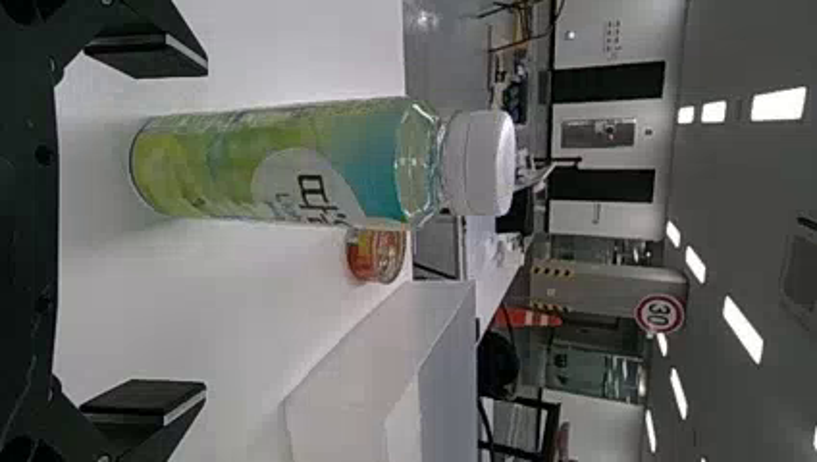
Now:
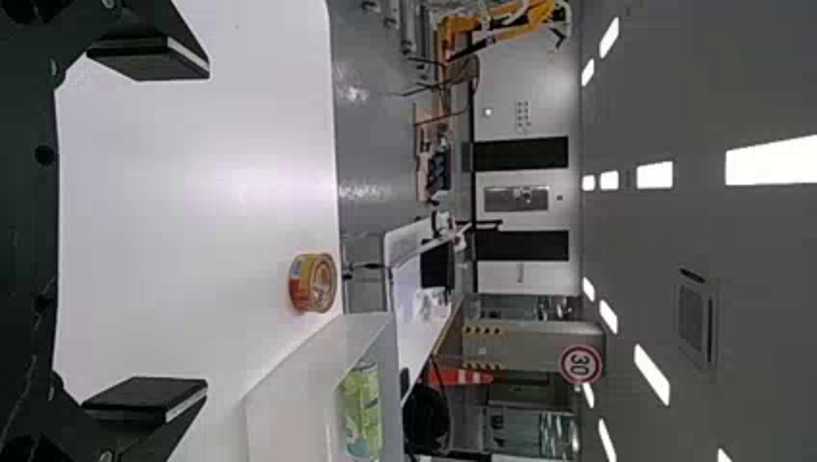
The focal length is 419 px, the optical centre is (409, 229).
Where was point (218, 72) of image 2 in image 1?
out of view
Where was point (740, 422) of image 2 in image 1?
out of view
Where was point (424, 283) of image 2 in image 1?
[499, 228]
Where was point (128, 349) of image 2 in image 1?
[114, 364]
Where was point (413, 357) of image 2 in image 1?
[485, 306]
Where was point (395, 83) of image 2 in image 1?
[470, 5]
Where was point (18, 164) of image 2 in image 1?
on the gripper
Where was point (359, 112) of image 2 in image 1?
[430, 39]
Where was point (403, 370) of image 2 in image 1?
[473, 321]
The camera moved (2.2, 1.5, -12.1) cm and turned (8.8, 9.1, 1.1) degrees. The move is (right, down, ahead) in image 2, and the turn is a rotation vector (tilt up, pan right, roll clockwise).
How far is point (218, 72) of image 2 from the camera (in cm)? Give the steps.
Same point in image 1: out of view, so can't triangulate
Estimated depth ~ 37.9 cm
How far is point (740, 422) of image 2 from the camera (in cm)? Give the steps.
Same point in image 1: out of view, so can't triangulate
Estimated depth ~ 310.5 cm
